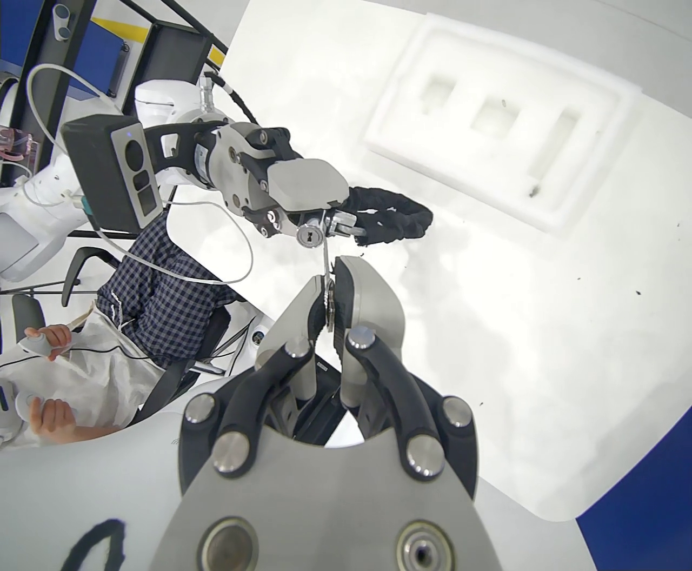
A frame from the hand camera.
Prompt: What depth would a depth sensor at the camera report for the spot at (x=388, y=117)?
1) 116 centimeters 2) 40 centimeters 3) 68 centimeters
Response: 2

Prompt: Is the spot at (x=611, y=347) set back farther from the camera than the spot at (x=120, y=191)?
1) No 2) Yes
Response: 2

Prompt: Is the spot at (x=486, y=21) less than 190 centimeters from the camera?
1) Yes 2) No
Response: 1

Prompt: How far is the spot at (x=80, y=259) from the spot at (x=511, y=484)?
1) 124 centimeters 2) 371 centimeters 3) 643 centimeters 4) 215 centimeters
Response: 1

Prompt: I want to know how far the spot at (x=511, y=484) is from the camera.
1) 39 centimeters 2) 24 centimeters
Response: 1

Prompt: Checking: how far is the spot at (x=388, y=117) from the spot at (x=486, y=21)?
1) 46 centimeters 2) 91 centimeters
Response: 2

